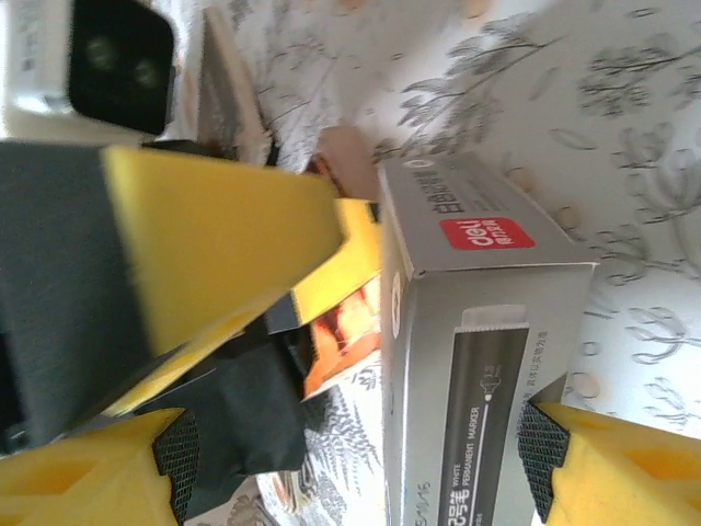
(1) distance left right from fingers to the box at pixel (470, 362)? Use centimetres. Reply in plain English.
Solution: Maybe 2.2 cm to the right.
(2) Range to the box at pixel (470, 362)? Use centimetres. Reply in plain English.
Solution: The depth is 8.4 cm.
